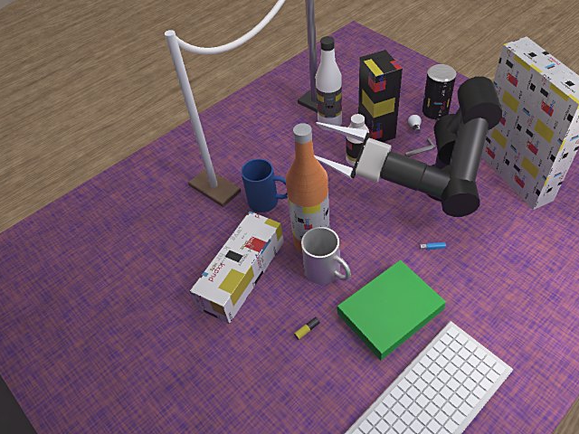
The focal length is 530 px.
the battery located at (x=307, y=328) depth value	94.5 cm
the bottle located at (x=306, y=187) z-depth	91.1 cm
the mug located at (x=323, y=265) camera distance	96.4 cm
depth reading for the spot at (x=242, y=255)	99.4 cm
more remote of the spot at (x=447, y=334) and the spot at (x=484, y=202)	the spot at (x=484, y=202)
